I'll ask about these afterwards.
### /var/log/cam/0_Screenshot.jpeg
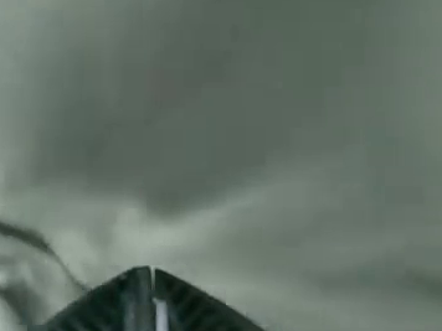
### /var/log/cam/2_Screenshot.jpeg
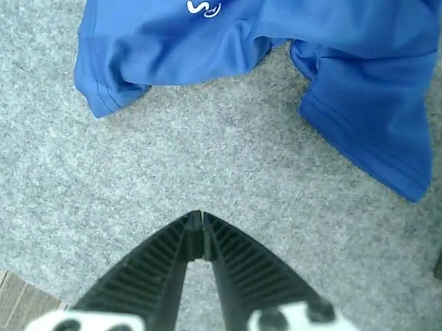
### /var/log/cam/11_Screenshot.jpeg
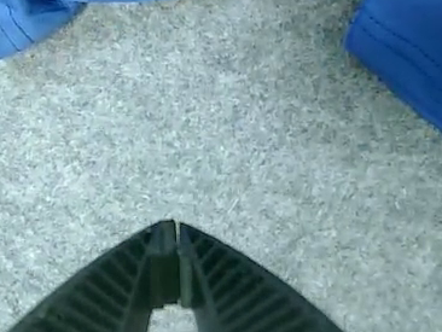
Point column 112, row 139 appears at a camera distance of 0.224 m.
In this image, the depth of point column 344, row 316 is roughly 0.237 m.
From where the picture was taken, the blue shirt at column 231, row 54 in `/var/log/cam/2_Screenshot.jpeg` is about 0.190 m away.
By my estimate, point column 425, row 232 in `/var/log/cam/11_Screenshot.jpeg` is 0.225 m from the camera.
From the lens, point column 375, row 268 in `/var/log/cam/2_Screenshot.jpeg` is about 0.228 m away.
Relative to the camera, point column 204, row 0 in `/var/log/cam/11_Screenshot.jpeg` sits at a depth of 0.208 m.
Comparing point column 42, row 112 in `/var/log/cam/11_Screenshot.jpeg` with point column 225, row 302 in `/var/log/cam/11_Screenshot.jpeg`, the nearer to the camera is point column 225, row 302 in `/var/log/cam/11_Screenshot.jpeg`.
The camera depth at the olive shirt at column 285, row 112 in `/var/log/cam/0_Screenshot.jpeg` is 0.132 m.
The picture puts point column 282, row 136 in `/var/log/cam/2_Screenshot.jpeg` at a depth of 0.214 m.
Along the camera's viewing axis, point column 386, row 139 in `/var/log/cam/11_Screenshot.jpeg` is 0.217 m out.
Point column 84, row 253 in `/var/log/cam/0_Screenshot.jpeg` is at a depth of 0.138 m.
